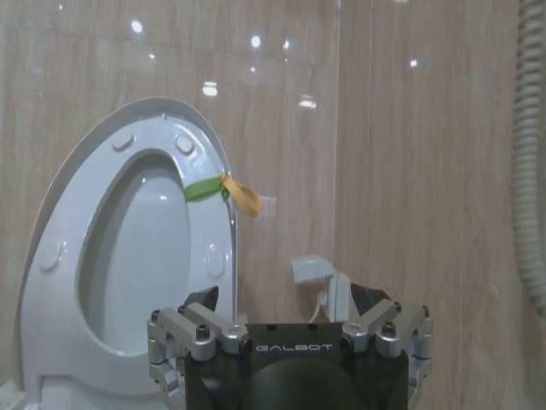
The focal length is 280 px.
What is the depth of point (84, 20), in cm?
84.3
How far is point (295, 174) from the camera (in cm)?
86.0
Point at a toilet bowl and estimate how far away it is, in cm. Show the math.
Pixel: (120, 251)
Edges: (28, 254), (235, 254)
Apparent size = 235 - 28 = 207 px
Real size ≈ 37.3 cm
Distance from the camera = focal length × real size / apparent size = 280 × 37.3 / 207 = 50.5 cm
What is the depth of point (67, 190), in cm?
55.1
